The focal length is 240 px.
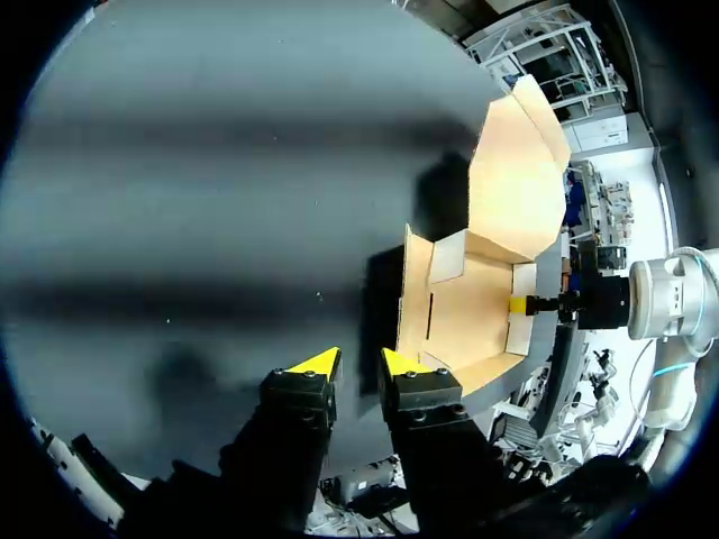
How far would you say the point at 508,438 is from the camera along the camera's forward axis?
4.061 feet

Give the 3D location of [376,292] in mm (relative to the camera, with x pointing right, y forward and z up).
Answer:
(12, 181, -22)

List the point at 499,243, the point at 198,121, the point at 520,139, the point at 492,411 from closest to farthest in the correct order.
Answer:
the point at 198,121, the point at 520,139, the point at 499,243, the point at 492,411

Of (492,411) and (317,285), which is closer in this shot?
(317,285)

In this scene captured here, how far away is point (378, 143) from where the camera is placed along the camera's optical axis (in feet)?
0.610

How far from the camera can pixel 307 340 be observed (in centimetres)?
15.1

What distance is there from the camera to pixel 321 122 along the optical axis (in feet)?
0.525

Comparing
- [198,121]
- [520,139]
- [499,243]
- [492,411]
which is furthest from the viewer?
[492,411]

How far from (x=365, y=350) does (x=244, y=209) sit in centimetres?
13.3

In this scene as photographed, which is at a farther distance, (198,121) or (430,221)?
(430,221)

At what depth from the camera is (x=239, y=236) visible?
0.431 feet

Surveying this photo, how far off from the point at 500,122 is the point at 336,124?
13.3 cm

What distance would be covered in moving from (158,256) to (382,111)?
0.217 metres

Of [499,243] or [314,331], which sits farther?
[499,243]

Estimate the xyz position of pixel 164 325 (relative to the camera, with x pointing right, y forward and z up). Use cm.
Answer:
(-11.9, 10.3, -3.7)

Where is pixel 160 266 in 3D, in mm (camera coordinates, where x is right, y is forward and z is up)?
(-120, 104, -2)

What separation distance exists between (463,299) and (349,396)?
5.99 inches

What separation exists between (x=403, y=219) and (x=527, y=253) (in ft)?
0.605

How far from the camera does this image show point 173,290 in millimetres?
108

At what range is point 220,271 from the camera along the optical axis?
0.125 metres

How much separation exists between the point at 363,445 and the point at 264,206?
0.216 m

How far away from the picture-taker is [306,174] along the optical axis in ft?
0.506

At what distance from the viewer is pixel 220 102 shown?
0.119 metres
